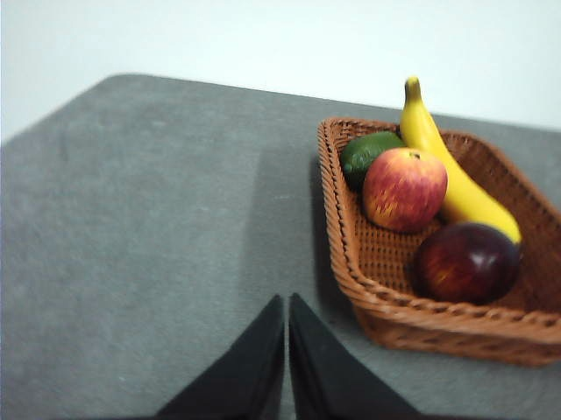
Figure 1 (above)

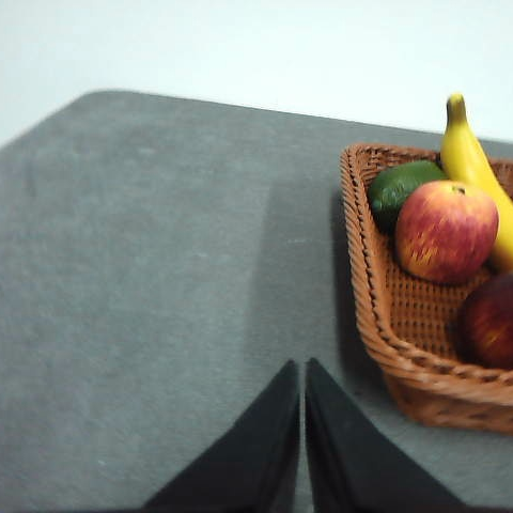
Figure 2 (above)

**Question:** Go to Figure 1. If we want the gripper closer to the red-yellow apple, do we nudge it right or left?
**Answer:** right

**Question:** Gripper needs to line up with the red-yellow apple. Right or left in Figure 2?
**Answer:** right

